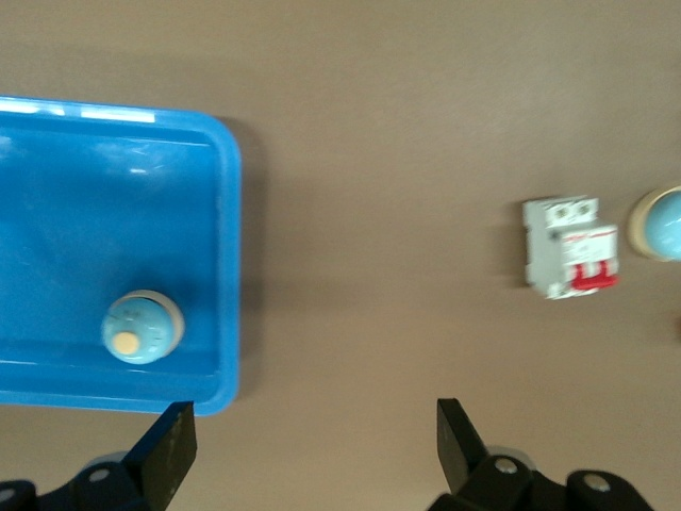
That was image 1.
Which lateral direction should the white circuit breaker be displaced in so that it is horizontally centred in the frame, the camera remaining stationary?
left

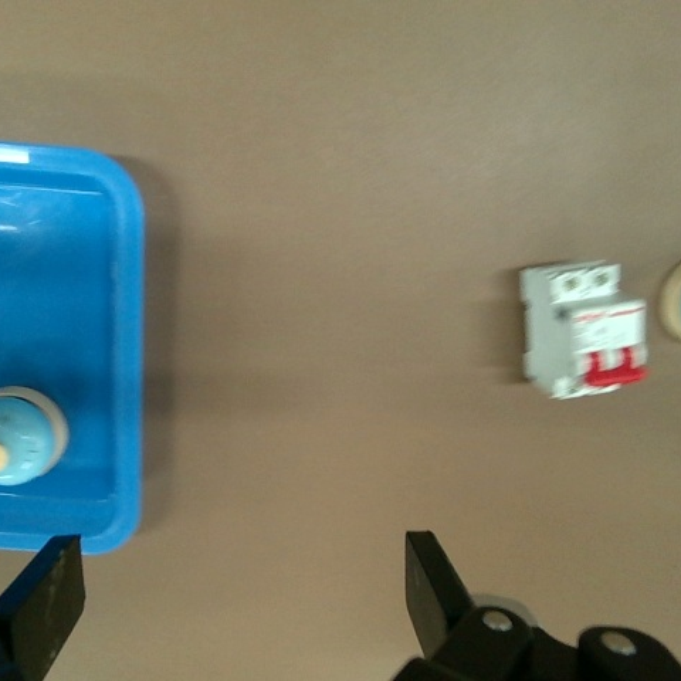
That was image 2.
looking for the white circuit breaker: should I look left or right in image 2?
right

